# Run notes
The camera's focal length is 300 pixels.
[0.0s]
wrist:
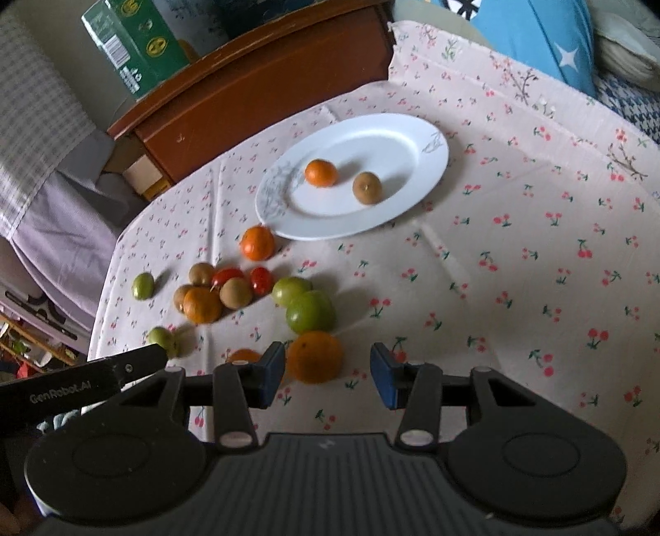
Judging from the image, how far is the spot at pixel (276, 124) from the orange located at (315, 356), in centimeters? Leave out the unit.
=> 40.6
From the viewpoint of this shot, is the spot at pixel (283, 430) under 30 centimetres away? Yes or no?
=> Yes.
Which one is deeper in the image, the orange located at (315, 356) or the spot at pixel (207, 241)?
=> spot at pixel (207, 241)
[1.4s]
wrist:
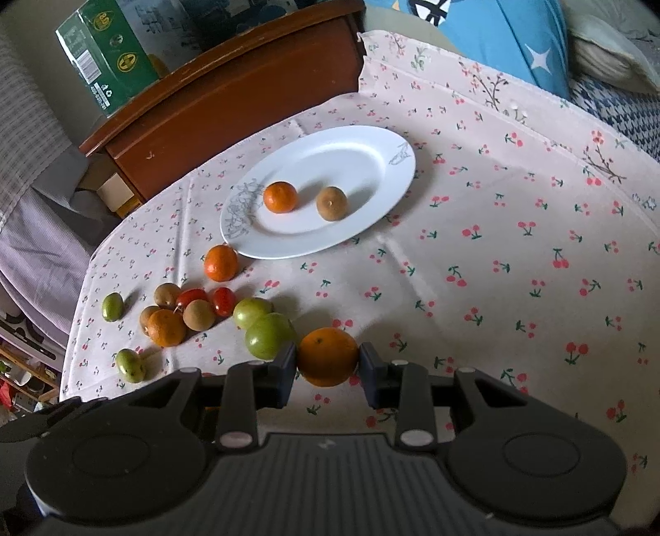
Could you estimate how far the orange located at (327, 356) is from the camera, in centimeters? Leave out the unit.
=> 12.8
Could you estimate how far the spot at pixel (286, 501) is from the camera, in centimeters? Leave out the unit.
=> 4.0
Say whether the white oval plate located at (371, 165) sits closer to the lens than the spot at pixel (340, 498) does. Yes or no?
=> No.
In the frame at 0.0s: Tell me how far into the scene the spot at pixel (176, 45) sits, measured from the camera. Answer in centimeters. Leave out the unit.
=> 30.2
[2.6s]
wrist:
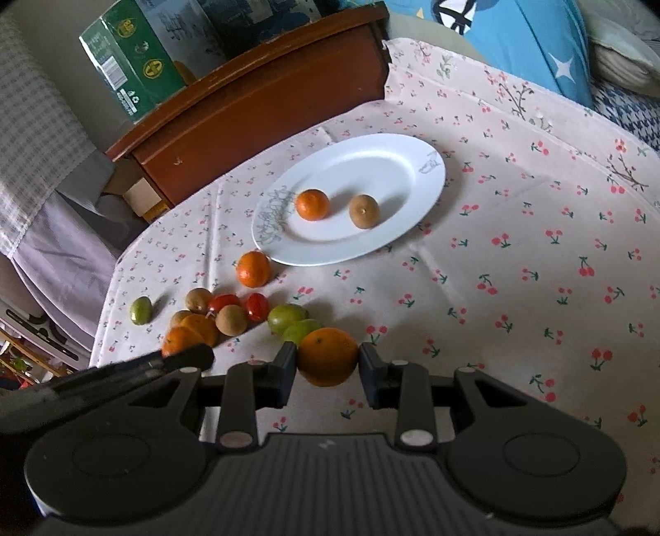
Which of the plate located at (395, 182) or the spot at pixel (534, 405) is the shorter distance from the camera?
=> spot at pixel (534, 405)
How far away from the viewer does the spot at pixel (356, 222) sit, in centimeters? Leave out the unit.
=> 25.0
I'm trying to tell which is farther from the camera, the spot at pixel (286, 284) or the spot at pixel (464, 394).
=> spot at pixel (286, 284)
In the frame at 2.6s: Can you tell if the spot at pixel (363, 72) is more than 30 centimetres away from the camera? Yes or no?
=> Yes.
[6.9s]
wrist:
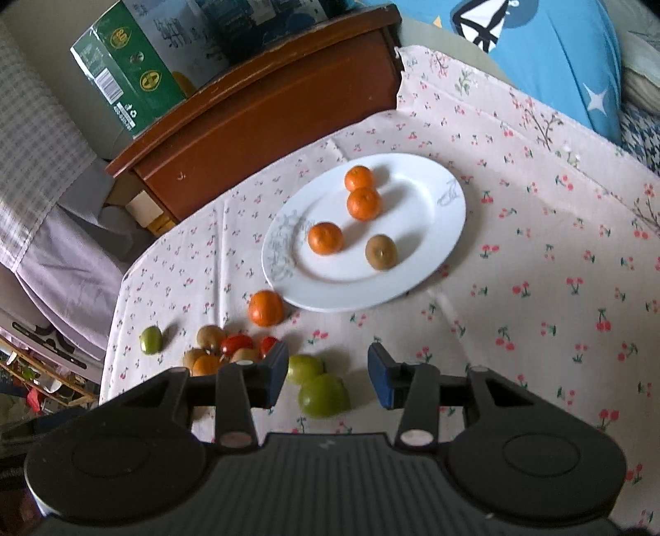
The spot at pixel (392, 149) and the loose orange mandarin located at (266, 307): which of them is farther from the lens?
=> spot at pixel (392, 149)
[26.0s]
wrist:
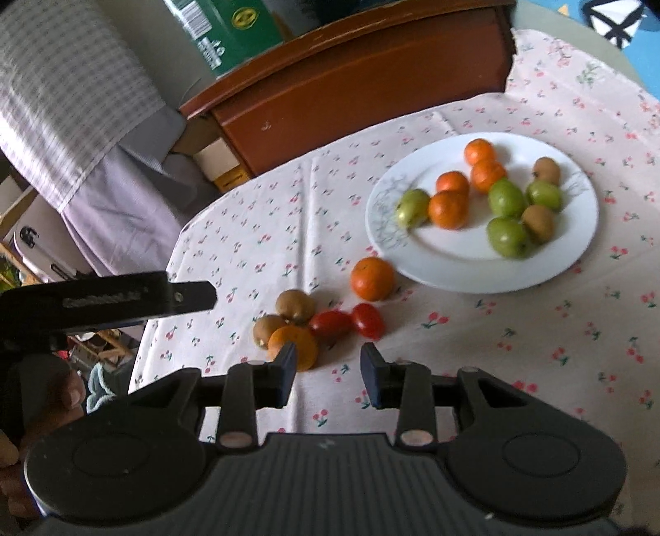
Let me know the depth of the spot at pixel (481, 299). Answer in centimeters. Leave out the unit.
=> 18.2
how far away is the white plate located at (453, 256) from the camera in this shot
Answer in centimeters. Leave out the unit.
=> 20.9
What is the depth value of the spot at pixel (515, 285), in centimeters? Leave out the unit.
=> 16.4
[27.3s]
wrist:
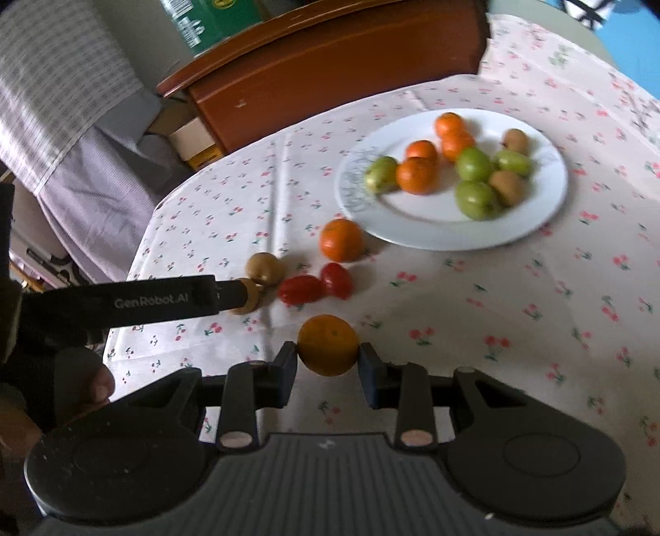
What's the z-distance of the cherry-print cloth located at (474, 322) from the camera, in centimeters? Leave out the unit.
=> 15.9
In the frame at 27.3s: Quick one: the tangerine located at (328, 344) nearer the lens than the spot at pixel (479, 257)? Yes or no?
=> Yes.
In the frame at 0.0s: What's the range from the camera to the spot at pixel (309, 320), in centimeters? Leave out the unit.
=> 19.3
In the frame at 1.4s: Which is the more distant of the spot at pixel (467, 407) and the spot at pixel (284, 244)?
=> spot at pixel (284, 244)
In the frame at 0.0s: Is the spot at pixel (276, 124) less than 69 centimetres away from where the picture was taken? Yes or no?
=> Yes.
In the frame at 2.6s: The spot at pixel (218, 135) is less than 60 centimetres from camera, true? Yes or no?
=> Yes.
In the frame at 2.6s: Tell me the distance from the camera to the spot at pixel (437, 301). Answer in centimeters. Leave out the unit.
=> 19.2
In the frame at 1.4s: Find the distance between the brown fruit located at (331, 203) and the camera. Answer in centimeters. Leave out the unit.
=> 23.9
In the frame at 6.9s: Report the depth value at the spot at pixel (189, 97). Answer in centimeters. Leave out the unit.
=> 33.5
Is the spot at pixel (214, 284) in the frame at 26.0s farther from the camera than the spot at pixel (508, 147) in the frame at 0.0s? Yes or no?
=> Yes.
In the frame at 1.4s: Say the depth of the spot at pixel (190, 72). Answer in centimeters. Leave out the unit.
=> 32.8
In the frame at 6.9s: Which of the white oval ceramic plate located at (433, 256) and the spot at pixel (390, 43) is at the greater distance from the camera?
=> spot at pixel (390, 43)
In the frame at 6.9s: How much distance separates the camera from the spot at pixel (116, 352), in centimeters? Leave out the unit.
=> 35.0
